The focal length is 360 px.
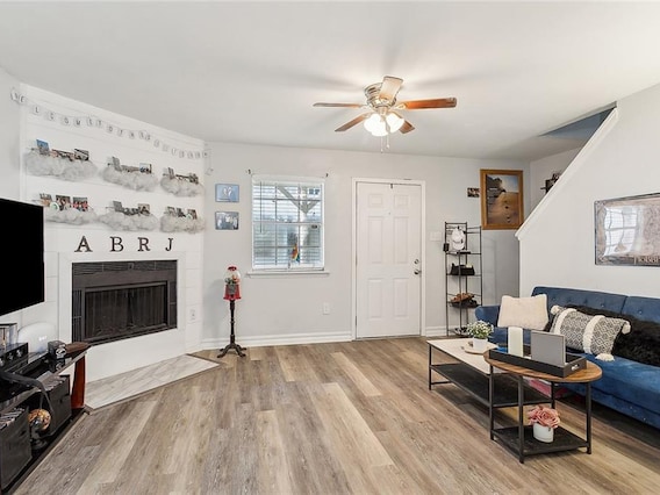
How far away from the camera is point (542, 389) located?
10.1 ft

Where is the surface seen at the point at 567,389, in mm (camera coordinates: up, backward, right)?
(-1183, -2995, 1971)

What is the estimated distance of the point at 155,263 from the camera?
386 centimetres

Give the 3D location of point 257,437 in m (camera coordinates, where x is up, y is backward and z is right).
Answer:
(-1.28, -2.40, -0.49)

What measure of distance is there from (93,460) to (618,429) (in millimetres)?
3441

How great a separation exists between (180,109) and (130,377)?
8.57 feet

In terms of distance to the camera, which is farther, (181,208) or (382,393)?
(181,208)

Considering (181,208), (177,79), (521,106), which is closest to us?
(177,79)

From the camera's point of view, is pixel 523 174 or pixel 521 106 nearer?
pixel 521 106

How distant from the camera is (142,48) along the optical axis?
2.32 m

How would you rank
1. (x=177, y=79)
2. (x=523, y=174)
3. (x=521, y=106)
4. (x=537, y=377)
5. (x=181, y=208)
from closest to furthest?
(x=537, y=377), (x=177, y=79), (x=521, y=106), (x=181, y=208), (x=523, y=174)

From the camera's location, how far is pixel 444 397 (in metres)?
3.00

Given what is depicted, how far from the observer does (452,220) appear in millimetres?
5244

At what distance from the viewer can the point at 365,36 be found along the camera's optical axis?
7.21ft

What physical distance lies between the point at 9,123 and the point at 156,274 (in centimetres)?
180

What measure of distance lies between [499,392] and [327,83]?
8.79ft

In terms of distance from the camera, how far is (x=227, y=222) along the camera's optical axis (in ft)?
14.6

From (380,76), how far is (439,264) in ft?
10.3

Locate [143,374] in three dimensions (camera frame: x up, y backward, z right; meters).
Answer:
(-1.25, -3.48, -1.84)

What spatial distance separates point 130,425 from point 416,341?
347 centimetres

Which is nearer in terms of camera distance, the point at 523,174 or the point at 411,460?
the point at 411,460

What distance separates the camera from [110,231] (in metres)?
3.51

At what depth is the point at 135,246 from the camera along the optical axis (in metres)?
3.71
